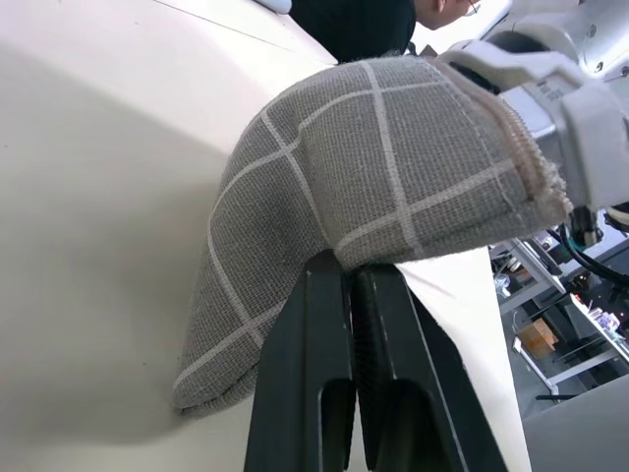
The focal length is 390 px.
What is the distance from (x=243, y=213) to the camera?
10.7 cm

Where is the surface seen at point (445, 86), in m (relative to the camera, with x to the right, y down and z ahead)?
(0.033, -0.037, 0.094)

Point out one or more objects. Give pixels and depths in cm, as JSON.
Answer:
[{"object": "grey cloth", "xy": [393, 166], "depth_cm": 8.5}]

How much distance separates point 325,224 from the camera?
0.095 meters

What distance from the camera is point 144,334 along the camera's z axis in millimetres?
106

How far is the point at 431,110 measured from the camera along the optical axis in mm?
89

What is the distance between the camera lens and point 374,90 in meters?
0.099

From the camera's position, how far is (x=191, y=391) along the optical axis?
0.330 ft

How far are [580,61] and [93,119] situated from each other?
0.205 metres

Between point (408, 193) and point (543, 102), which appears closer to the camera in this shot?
point (408, 193)

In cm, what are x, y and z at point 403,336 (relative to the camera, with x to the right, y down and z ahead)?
(1.5, 1.7, 6.4)

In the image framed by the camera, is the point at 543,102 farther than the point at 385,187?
Yes

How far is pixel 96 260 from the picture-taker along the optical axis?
113mm

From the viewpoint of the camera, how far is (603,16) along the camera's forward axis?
0.164m

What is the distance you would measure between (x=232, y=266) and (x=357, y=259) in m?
0.038

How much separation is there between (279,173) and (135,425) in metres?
0.074

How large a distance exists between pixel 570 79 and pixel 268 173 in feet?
0.334

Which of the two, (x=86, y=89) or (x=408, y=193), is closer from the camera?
(x=408, y=193)
